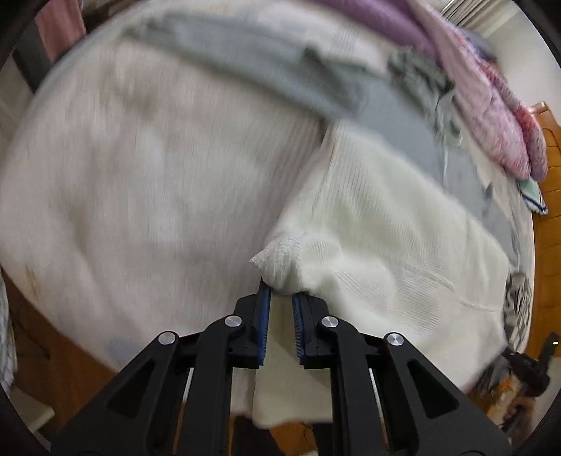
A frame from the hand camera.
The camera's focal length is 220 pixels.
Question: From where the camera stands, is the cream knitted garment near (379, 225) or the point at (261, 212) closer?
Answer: The cream knitted garment near (379, 225)

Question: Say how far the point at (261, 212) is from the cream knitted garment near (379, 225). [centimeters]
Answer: 10.0 cm

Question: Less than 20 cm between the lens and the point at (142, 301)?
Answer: Yes

